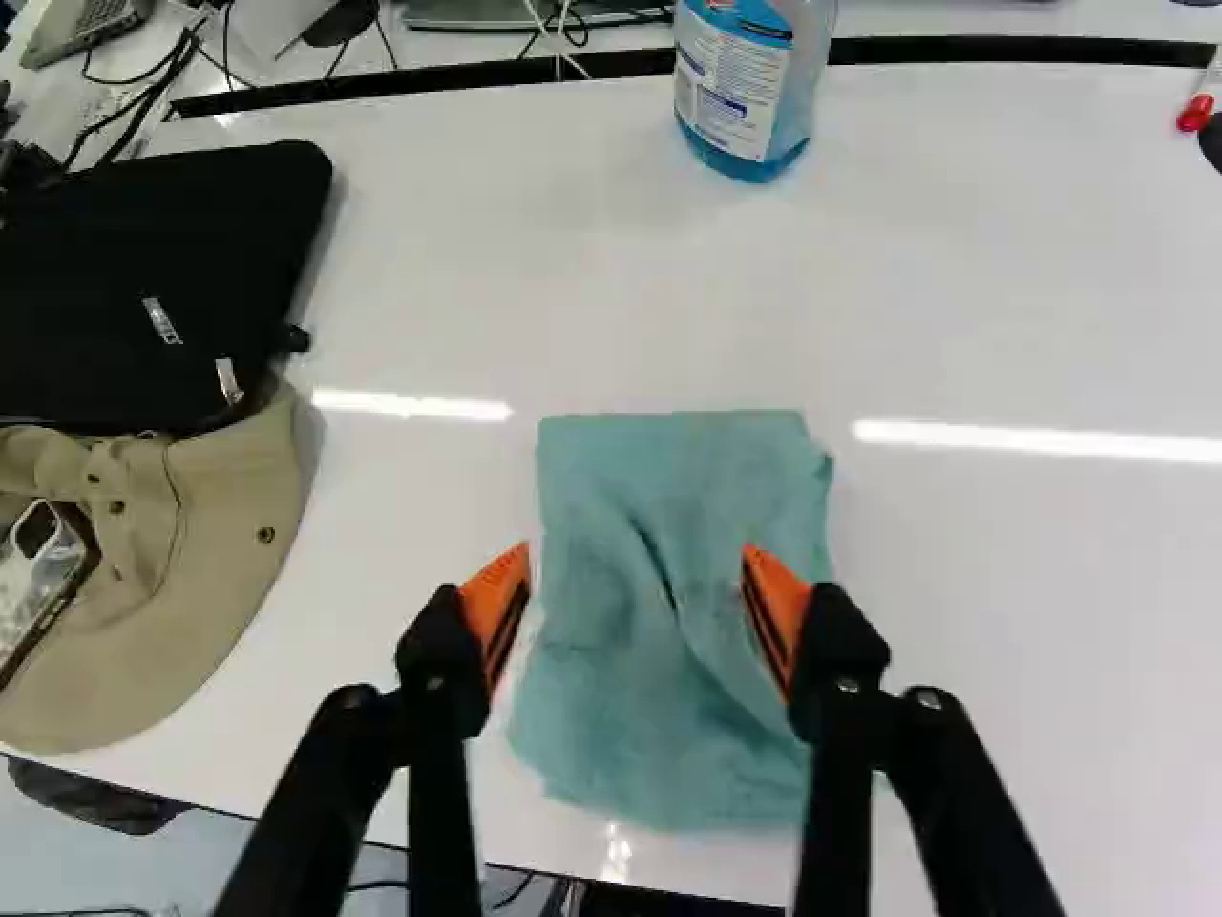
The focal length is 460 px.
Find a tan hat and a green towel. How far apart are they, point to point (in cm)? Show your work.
Tan hat: at (197, 514), depth ~ 30.4 cm
Green towel: at (646, 721), depth ~ 23.3 cm
Gap in the image plane ~ 31.7 cm
Depth gap = 30.4 - 23.3 = 7.1 cm
Total distance = sqrt(gap in the image plane**2 + depth gap**2) = sqrt(31.7**2 + 7.1**2) = 32.5 cm
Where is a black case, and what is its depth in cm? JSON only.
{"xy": [197, 234], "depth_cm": 34.1}
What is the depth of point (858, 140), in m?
0.357
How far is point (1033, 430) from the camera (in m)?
0.275
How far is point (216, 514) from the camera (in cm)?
30.4
